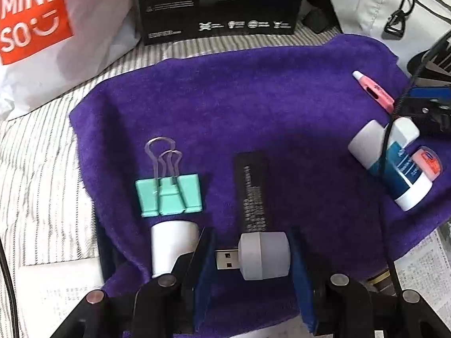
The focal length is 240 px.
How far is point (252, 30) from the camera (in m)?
0.290
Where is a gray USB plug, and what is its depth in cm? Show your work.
Pixel: (262, 256)
Edge pixels: (251, 232), (254, 280)
Size in pixels = sqrt((254 - 251)^2 + (280 - 232)^2) = 48 px
Real size ≈ 2.2 cm
Depth = focal length * real size / size in pixels = 240 * 2.2 / 48 = 11.0 cm
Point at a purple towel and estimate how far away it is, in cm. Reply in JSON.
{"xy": [256, 103], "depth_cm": 21.9}
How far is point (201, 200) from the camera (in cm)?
16.8
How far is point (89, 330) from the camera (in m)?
0.047
